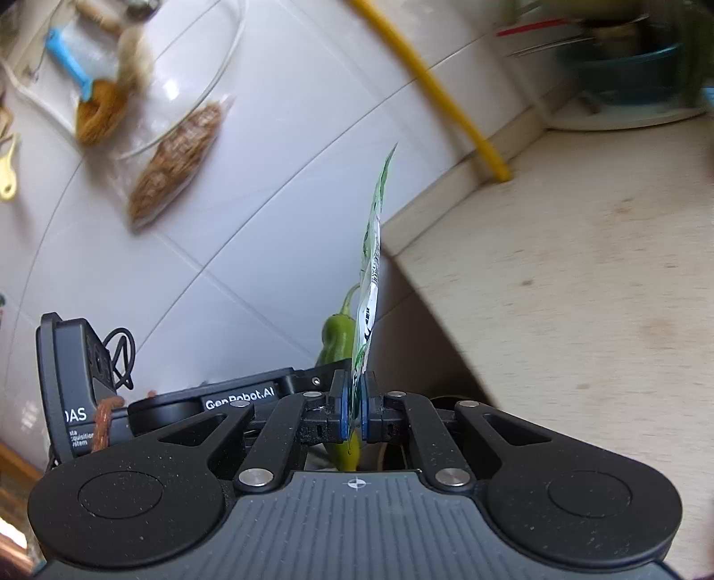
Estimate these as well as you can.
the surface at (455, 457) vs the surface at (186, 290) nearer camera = the surface at (455, 457)
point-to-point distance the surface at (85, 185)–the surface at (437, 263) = 48.5 cm
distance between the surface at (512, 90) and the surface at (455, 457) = 49.9 cm
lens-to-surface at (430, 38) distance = 32.0 cm
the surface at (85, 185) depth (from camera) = 31.8 cm
